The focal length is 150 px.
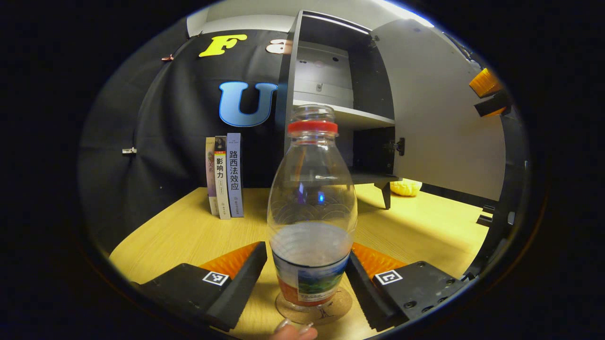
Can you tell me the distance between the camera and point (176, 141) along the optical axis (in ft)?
1.854

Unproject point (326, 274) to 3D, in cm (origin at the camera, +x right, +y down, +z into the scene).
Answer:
(2.0, 8.9, 9.1)

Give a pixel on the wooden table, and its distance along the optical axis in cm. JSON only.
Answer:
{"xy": [179, 232], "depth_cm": 26.3}

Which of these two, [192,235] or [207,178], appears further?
[207,178]

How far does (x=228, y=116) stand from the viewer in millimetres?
654

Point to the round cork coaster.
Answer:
(314, 309)

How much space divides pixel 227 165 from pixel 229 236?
7.95 inches

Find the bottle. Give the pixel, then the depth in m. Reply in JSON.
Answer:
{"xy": [310, 213], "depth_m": 0.090}

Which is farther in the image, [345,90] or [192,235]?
[345,90]

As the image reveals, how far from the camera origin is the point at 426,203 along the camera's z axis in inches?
19.03

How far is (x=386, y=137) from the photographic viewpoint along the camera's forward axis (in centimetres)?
45.4

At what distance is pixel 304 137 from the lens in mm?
99

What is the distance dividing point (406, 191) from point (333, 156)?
0.664 meters

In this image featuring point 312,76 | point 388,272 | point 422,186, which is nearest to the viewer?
point 388,272

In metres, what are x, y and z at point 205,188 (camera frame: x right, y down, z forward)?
(-0.488, 0.091, 0.669)

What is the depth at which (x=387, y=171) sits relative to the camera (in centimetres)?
45.6

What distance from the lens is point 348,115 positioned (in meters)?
0.372

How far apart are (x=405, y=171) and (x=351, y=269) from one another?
1.340ft

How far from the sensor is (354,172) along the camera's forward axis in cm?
48.5

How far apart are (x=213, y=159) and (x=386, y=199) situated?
559 mm
